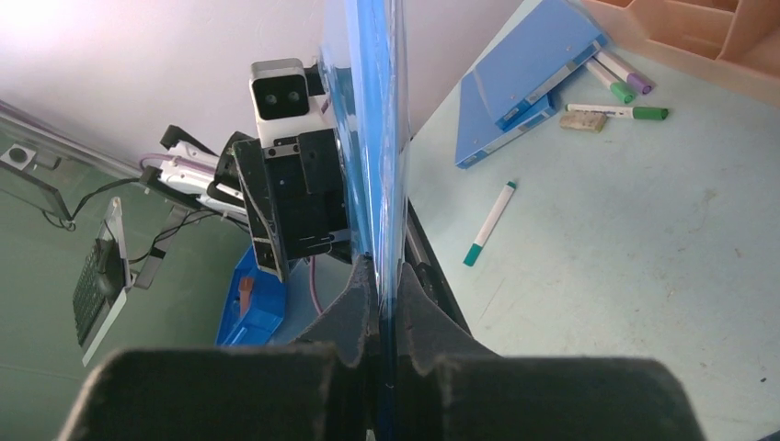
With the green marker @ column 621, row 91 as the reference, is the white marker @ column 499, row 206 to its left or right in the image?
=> Left
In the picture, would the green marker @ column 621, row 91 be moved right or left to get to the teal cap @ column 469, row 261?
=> Left
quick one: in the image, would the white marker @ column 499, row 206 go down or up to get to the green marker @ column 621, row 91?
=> Up
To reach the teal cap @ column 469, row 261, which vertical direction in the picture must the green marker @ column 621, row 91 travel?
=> Down
